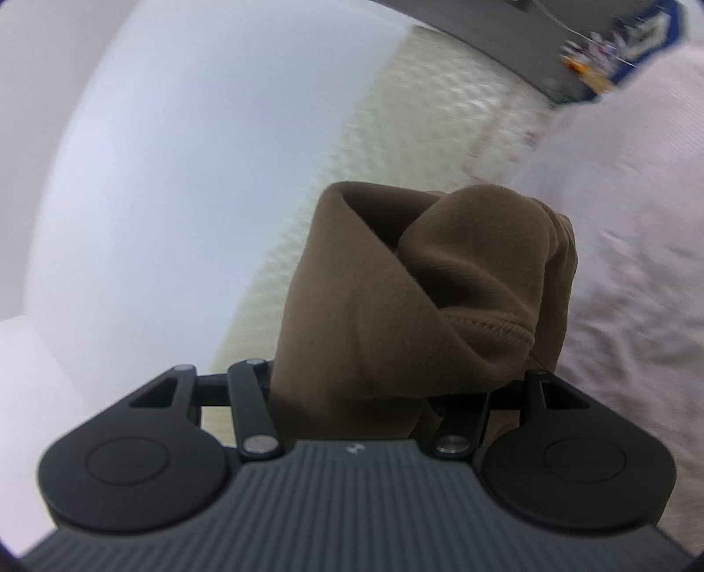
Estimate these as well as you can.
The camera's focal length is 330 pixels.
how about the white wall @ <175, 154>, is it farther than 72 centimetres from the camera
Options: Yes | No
Yes
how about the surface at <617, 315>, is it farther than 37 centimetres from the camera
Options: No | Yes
No
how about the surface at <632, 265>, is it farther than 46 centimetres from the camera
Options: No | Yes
No
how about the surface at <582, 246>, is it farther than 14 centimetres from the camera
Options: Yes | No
Yes
